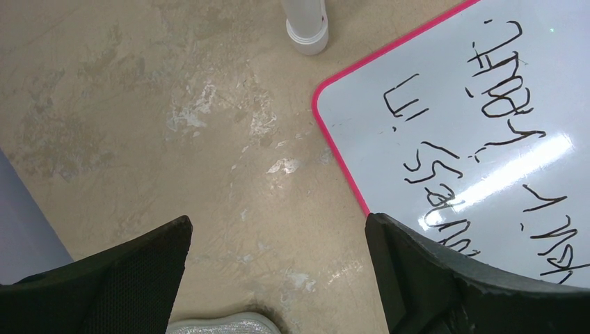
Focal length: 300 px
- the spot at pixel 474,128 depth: 27.2cm
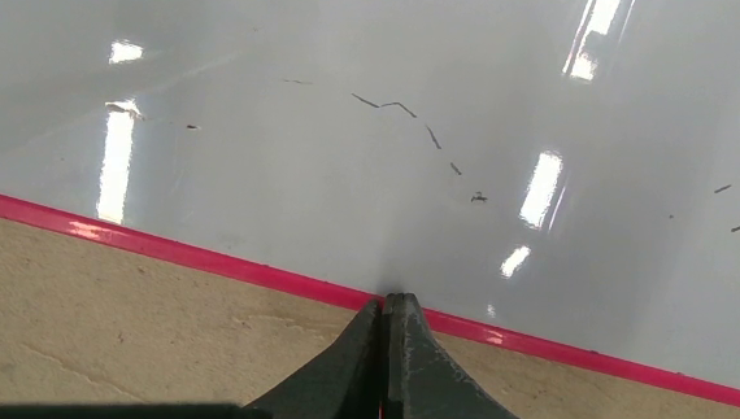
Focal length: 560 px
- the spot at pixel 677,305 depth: 15.4cm
